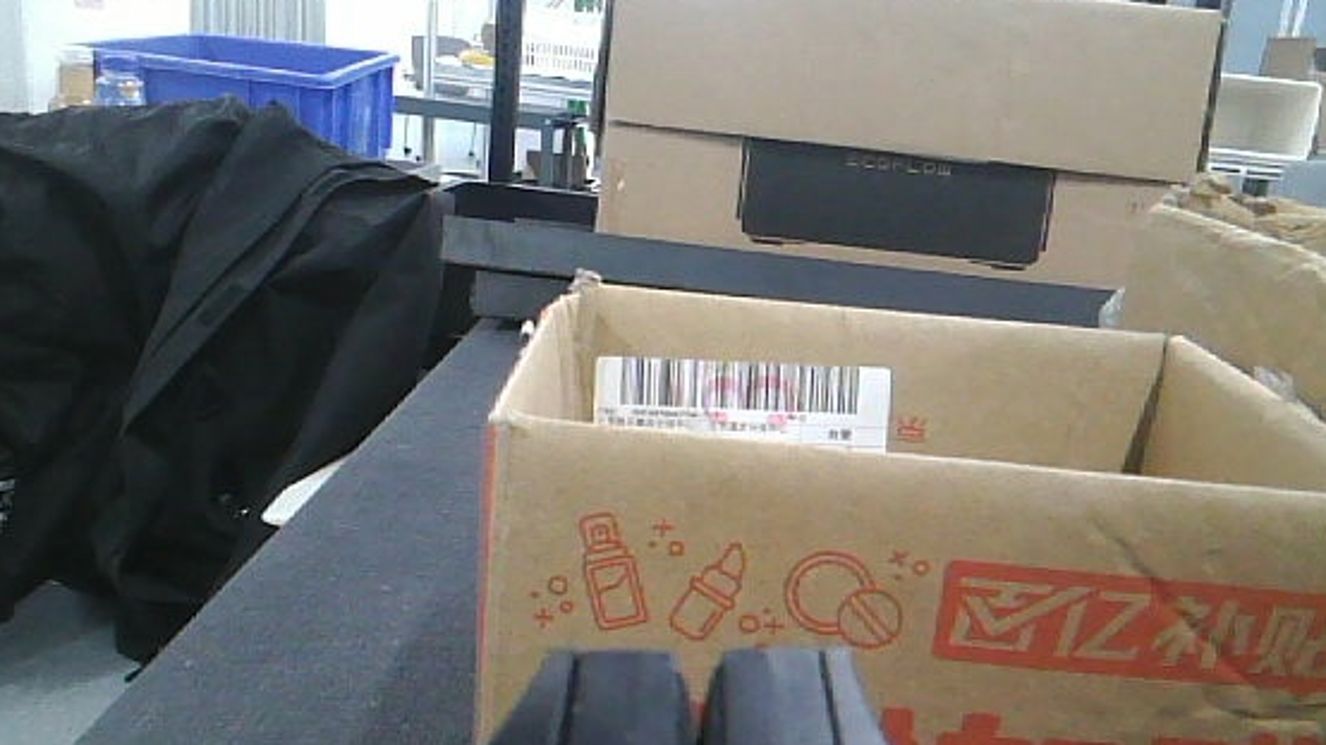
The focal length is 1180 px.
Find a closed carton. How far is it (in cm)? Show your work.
Position in the image: (896, 108)
Edge pixels: (601, 93), (1201, 155)
Span in the image = √((1201 − 601)² + (155 − 93)²) = 603 px
Physical span ≈ 45.9 cm
Distance from the camera = focal length × physical span ÷ span in the image = 1180 × 45.9 ÷ 603 = 89.8 cm
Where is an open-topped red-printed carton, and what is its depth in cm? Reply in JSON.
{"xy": [968, 662], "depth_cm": 24.7}
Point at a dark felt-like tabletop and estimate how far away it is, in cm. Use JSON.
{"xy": [300, 686], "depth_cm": 42.1}
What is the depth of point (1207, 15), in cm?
88.1
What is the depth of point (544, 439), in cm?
23.9
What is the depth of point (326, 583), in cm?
49.9
